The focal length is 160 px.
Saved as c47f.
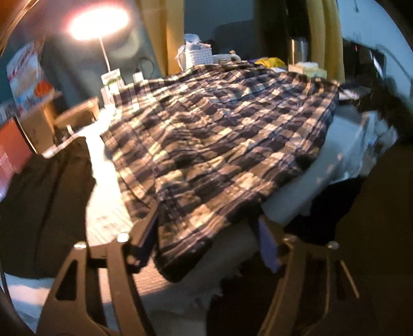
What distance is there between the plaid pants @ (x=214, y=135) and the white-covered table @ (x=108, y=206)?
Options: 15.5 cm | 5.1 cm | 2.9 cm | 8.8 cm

15.5 cm

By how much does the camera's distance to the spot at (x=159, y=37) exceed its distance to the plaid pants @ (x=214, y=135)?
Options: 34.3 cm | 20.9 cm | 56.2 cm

20.9 cm

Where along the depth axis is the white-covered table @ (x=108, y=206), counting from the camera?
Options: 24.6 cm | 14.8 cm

14.8 cm

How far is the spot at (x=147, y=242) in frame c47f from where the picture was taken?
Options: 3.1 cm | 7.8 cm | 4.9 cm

7.8 cm

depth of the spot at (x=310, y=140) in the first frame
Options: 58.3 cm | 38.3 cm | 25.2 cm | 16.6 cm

16.6 cm

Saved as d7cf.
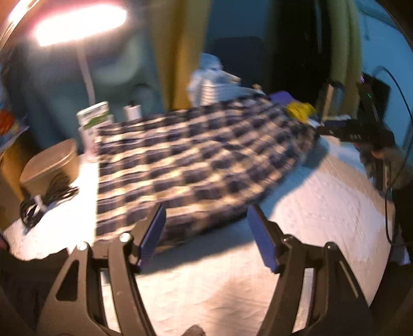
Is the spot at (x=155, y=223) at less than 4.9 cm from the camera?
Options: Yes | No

No

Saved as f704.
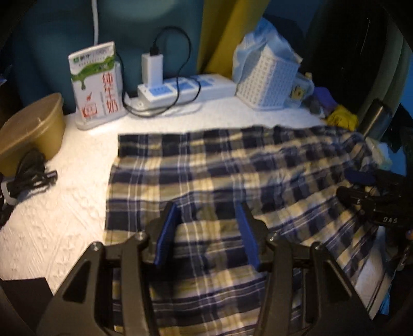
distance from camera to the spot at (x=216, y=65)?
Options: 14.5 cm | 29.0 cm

29.0 cm

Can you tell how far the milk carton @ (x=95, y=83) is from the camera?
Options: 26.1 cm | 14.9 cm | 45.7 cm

14.9 cm

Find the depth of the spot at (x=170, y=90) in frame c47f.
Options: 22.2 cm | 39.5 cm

39.5 cm

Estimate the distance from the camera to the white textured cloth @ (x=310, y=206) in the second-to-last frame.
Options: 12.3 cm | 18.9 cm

18.9 cm

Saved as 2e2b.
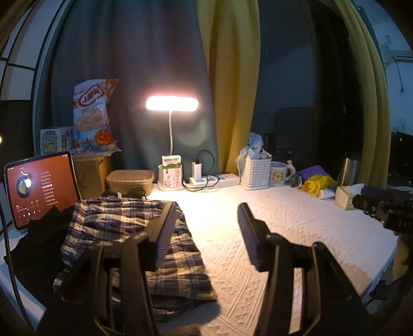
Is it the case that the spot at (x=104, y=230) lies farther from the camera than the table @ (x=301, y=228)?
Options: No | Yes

No

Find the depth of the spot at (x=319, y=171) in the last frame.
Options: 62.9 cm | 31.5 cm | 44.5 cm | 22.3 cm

62.9 cm

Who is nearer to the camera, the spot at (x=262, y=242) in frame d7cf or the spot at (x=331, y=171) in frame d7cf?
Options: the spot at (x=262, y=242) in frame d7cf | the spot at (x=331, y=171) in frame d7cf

the spot at (x=262, y=242) in frame d7cf

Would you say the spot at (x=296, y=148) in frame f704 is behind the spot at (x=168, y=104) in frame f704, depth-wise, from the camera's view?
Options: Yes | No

No

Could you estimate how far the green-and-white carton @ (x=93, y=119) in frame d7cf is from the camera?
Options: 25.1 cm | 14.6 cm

25.1 cm

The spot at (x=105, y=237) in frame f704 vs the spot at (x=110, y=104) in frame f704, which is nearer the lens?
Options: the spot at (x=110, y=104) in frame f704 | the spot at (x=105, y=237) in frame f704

the spot at (x=105, y=237) in frame f704

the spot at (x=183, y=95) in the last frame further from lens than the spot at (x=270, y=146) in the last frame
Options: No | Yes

No

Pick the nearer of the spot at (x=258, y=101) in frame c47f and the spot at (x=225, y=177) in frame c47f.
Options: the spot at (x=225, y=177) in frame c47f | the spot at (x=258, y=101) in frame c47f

the spot at (x=225, y=177) in frame c47f

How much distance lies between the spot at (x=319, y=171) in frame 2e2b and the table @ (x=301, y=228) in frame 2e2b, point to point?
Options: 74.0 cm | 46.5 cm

46.5 cm

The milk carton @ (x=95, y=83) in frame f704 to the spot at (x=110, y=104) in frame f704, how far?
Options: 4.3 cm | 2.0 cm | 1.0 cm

4.3 cm

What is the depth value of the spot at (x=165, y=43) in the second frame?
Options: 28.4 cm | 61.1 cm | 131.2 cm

28.4 cm

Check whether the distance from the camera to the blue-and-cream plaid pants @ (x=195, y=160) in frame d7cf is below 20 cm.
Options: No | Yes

No

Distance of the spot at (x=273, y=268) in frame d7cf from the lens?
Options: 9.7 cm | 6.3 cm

6.3 cm

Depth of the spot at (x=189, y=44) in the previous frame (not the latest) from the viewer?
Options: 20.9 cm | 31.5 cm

20.9 cm

